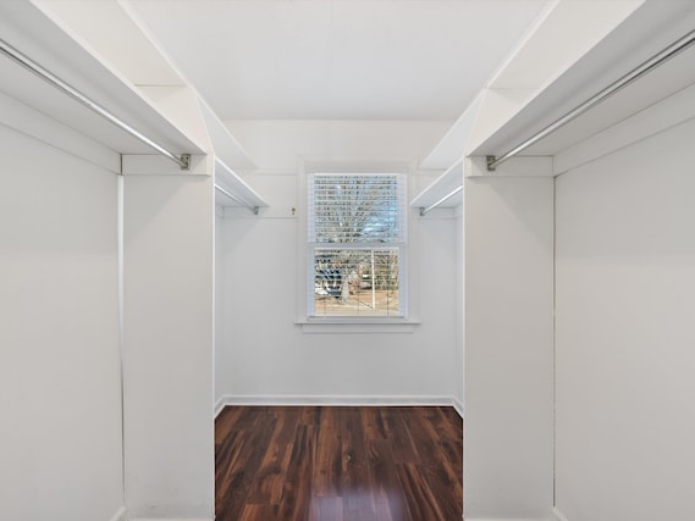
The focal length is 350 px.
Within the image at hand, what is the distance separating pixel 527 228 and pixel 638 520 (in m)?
1.19

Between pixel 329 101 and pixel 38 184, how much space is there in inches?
82.3

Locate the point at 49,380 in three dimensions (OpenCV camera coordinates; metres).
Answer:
(-1.09, 0.44, 1.26)

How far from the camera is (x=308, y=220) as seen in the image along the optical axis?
3211mm

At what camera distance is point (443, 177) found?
2.12m

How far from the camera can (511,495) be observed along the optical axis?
5.63 feet

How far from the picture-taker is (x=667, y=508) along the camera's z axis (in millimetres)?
1130

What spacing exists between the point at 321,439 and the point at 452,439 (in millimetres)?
973

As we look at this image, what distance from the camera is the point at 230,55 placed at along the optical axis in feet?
7.00

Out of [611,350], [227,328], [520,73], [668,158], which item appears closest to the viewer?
[668,158]

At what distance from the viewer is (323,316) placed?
3.21 meters

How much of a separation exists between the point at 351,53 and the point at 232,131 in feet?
4.95

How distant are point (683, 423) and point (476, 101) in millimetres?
1558

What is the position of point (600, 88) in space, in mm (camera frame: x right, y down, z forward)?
(752, -512, 1050)

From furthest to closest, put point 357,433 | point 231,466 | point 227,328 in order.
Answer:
point 227,328 > point 357,433 > point 231,466

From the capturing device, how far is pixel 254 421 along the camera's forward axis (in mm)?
2860

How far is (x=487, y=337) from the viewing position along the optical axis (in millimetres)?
1729

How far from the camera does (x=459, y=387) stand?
3.10 m

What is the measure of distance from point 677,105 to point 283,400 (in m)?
3.14

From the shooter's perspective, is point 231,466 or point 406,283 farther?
point 406,283

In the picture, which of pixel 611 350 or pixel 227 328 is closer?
pixel 611 350

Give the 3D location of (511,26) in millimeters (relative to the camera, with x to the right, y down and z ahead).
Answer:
(873, -1251, 1875)
